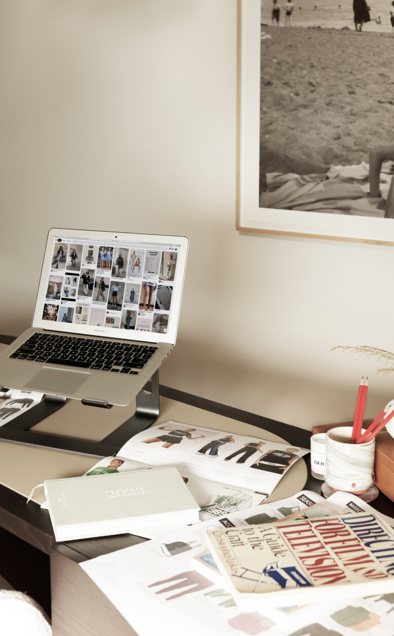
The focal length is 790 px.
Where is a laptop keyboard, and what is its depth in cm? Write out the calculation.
Pixel: (85, 354)
Endpoints: (12, 354), (149, 359)
Apparent size = sqrt((149 - 12)**2 + (359 - 354)**2) = 137 px
Physical size ~ 26.0 cm
Depth = focal length * physical size / apparent size = 790 * 26.0 / 137 = 149.9 cm
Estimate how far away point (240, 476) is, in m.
1.25
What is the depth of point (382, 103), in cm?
185.6
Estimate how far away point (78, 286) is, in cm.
154.0
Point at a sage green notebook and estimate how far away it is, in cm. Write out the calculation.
Pixel: (118, 503)
Endpoints: (48, 508), (192, 496)
Apparent size = sqrt((192 - 48)**2 + (508 - 496)**2) = 144 px
Physical size ~ 21.2 cm
Depth = focal length * physical size / apparent size = 790 * 21.2 / 144 = 116.3 cm
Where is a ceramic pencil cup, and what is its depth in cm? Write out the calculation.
Pixel: (349, 465)
Endpoints: (336, 428), (363, 500)
Apparent size = sqrt((363 - 336)**2 + (500 - 428)**2) = 77 px
Physical size ~ 11.7 cm
Depth = focal length * physical size / apparent size = 790 * 11.7 / 77 = 120.0 cm
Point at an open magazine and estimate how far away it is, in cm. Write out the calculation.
Pixel: (207, 467)
Endpoints: (41, 505), (308, 452)
Apparent size = sqrt((308 - 41)**2 + (505 - 452)**2) = 272 px
Physical size ~ 44.8 cm
Depth = focal length * physical size / apparent size = 790 * 44.8 / 272 = 130.1 cm
